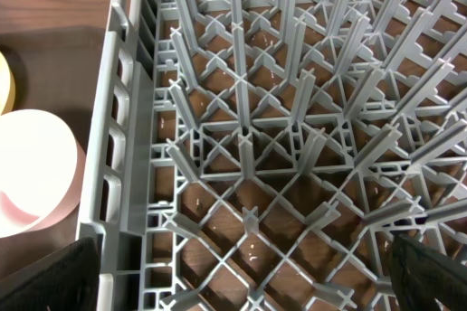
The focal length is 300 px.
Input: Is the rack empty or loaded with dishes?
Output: The rack looks empty, with no dishes standing in it.
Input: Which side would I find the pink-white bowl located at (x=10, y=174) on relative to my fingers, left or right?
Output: left
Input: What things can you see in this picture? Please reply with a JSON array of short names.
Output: ["grey dish rack", "pink and white bowl", "yellow-rimmed object", "brown wooden surface", "dark gripper fingers"]
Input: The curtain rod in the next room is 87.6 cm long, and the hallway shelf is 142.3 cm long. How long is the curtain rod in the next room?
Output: The curtain rod in the next room is 87.6 cm long.
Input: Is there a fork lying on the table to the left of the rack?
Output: No, there is no fork to be seen there.
